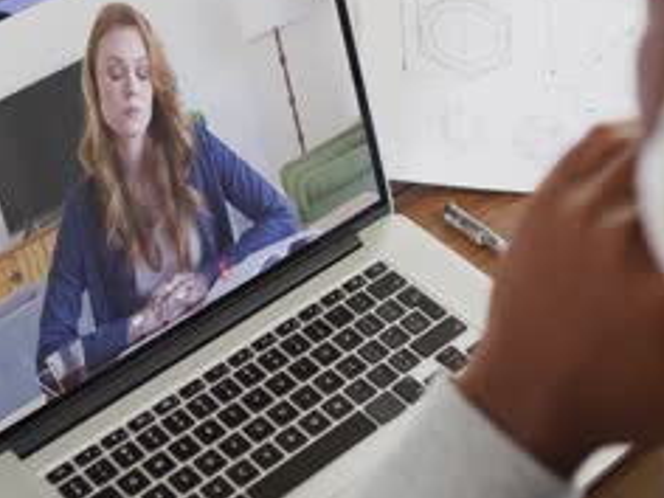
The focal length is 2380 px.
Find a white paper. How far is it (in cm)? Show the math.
Position in the image: (493, 63)
Endpoints: (367, 80), (637, 40)
Size in pixels = √((637 − 367)² + (80 − 40)²) = 273 px
True size ≈ 17.0 cm
Distance from the camera = focal length × true size ÷ size in pixels = 2380 × 17.0 ÷ 273 = 148.2 cm
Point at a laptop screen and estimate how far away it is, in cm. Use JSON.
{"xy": [108, 153], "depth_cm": 130.6}
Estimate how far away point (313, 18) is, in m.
1.382
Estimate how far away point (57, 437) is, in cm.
131.0
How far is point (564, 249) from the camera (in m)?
1.019
